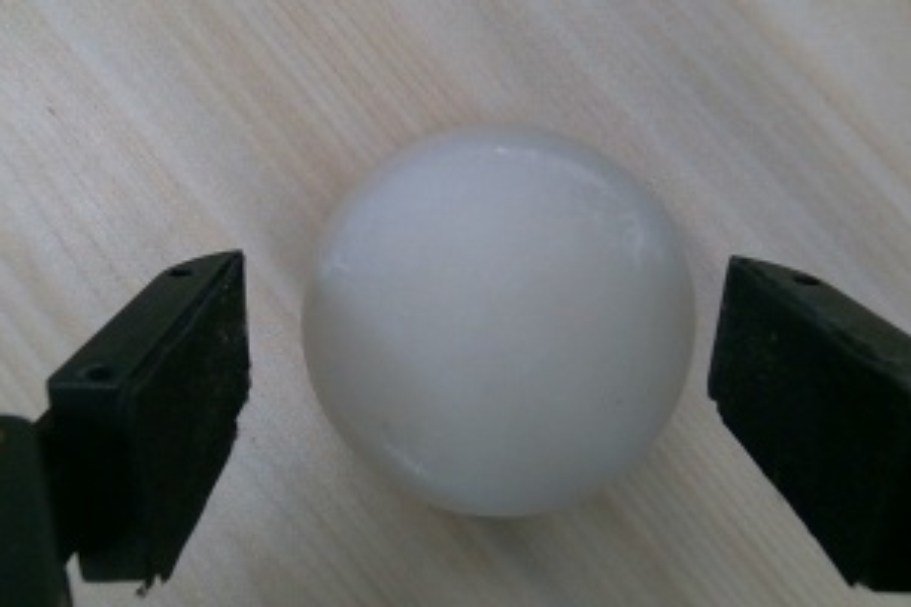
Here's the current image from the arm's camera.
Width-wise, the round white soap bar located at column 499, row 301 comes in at 6.1 centimeters.
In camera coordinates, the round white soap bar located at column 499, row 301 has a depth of 10.2 centimeters.
